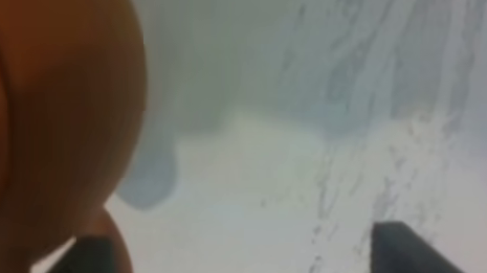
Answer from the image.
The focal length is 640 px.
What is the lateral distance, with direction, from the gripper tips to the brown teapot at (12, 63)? left 3.6 centimetres
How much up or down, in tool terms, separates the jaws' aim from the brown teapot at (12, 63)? up 3.7 centimetres
